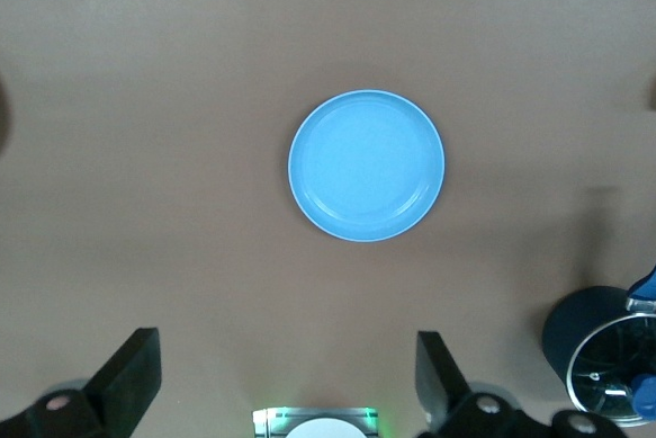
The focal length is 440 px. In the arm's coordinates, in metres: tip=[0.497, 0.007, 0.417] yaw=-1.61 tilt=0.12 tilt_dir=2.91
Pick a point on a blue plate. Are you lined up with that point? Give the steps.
Blue plate: pixel (367, 150)
Spot straight below the gripper: (317, 153)
Offset right in the picture ≈ 0.066 m
Offset up in the picture ≈ 0.005 m
Picture right, in the arm's axes = (cos(yaw), sin(yaw)) = (cos(-1.61), sin(-1.61)) = (-0.039, -0.999)
Picture up, in the arm's axes = (-sin(yaw), cos(yaw)) = (0.999, -0.039)
Move = offset right × picture right + offset up × picture up = 0.066 × (-0.039, -0.999) + 0.005 × (0.999, -0.039) = (0.002, -0.066) m
Goal = tip + move = (0.497, 0.007) + (0.002, -0.066) = (0.499, -0.059) m
Distance to move = √(0.002² + (-0.066)²) = 0.066 m
Lined up (within 0.02 m)? 0.066 ≥ 0.02, so no
